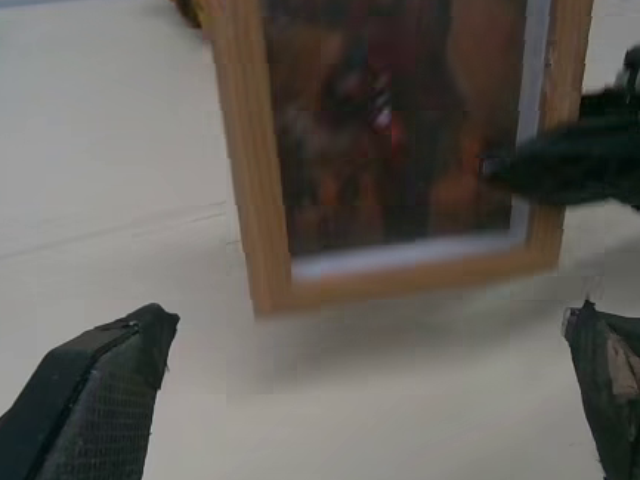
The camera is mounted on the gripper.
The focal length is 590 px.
### How big is the depth gap between pixel (453,177) and pixel (116,474) in m? Return JSON.
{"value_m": 0.13}

### How far does pixel (281,121) lie from the point of view of this shot in m? Return JSON.
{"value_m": 0.18}

### distance camera pixel (387,272)
(in m) Return JSON.
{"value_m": 0.21}

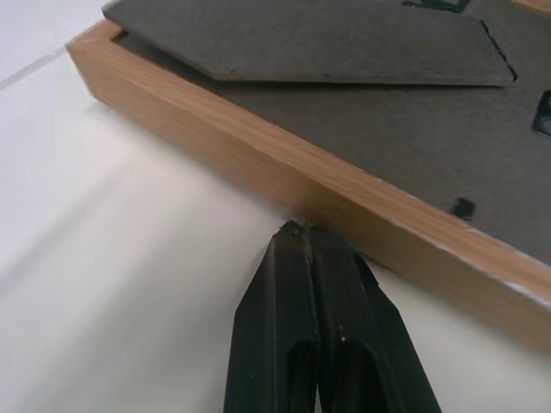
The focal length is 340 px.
### How big is the depth gap between pixel (216,152) and pixel (341,317) in m? Return JSON.
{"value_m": 0.04}

### How far does pixel (91,313) lie from the point of view of this shot in m? Return JSON.
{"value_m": 0.09}

### distance camera pixel (322,399)
(in m) Return JSON.
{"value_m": 0.06}

